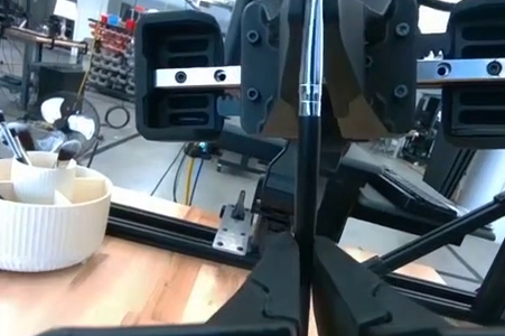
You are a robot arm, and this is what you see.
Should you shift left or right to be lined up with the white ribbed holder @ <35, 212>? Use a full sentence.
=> Compared with the jaws, the white ribbed holder @ <35, 212> is off to the left.
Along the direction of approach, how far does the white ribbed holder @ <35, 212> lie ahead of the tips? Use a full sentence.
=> The gripper's remaining advance to be level with the white ribbed holder @ <35, 212> is 234 millimeters.
